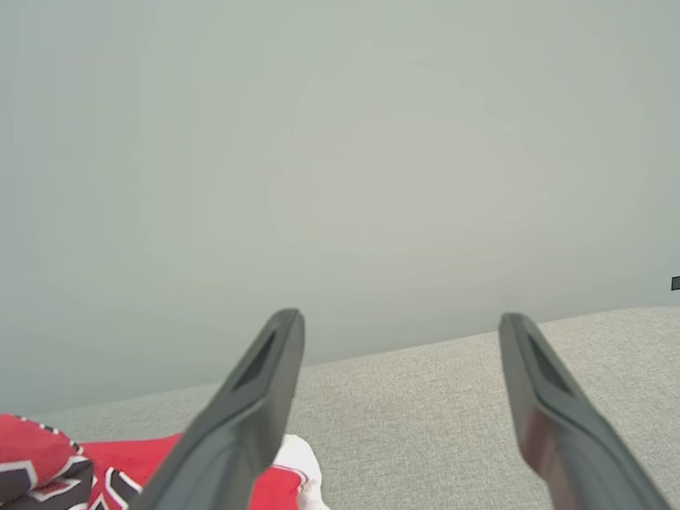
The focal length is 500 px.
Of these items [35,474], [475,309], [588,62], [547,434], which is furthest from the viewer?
[475,309]

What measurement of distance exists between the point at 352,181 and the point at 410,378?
27.6 centimetres

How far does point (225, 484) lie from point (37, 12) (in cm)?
65.1

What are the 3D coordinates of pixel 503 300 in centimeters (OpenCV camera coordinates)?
(21.9, 6.1, 64.3)

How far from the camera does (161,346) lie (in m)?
0.70

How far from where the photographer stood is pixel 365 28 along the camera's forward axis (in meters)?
0.54

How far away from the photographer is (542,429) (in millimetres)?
78

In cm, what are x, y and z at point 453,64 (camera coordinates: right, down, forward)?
(12.6, -21.1, 54.8)

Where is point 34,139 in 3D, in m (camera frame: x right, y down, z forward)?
(-0.358, -0.136, 0.613)

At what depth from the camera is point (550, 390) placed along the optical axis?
82 mm

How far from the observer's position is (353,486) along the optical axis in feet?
0.99

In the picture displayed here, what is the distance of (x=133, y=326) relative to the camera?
694 millimetres

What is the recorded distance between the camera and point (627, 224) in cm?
59.9

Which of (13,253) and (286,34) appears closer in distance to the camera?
(286,34)

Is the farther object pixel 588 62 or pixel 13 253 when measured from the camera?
pixel 13 253

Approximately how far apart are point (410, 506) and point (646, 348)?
248mm

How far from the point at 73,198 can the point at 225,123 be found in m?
0.22

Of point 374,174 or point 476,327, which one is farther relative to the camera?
point 476,327

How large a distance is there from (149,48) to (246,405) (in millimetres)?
579

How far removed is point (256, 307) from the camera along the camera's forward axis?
0.67 metres

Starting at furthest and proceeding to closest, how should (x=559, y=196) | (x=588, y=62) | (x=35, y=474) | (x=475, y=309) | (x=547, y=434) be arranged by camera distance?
(x=475, y=309) > (x=559, y=196) > (x=588, y=62) > (x=35, y=474) > (x=547, y=434)

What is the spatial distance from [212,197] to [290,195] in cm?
9.6

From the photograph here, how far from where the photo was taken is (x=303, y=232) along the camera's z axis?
63.0cm
